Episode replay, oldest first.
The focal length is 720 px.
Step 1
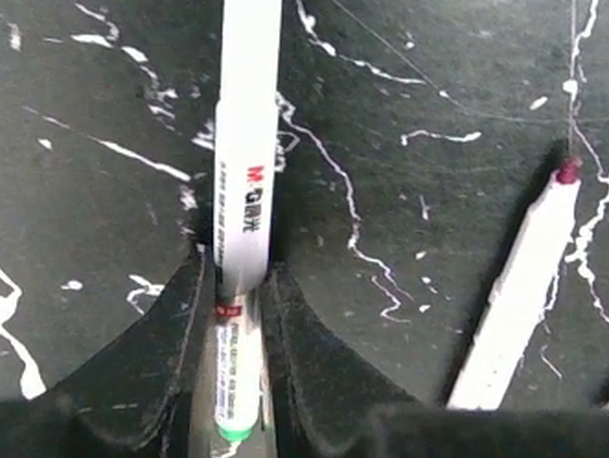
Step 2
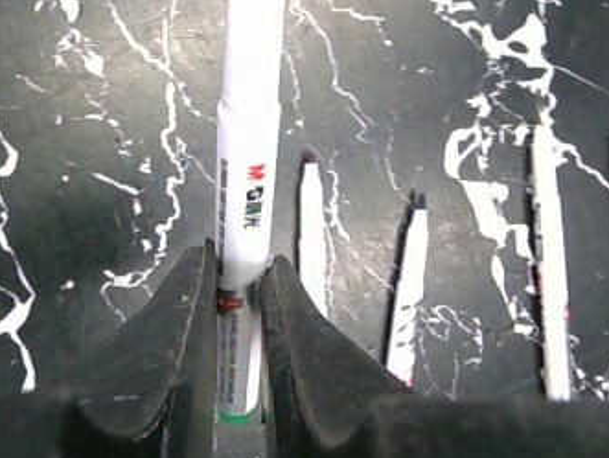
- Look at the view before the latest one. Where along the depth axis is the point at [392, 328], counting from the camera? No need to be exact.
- 0.16 metres
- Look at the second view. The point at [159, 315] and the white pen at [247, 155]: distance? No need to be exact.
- 0.03 metres
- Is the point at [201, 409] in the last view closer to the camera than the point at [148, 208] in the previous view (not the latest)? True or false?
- true
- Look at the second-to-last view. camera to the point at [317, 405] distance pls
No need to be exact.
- 0.08 metres
